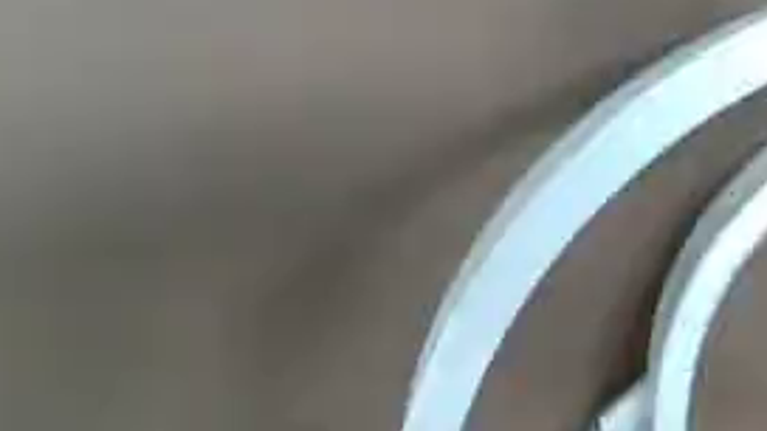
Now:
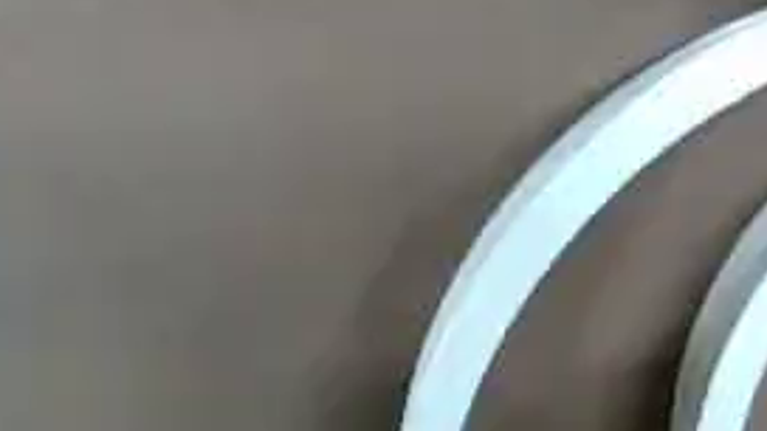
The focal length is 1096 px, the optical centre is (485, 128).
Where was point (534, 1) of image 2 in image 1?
[564, 25]
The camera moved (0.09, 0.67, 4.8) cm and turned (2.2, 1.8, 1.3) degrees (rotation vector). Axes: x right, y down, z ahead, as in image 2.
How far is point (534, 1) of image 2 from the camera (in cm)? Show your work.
Same point in image 1: (564, 25)
Lens distortion: small
Without the rotation = (564, 25) rotated by (-2.2, -1.8, -1.3) degrees = (527, 66)
Disparity in y = 66 − 1 = 65 px
Pixels from centre = 66 − 128 = -62 px
Depth = (focal length × move down − pixels from centre × move ahead) ÷ disparity = (1096 × 0.67 − (-62) × 4.8) ÷ 65 = (734.32 − (-297.6)) ÷ 65 = 1031.92 ÷ 65 = 15.9 cm
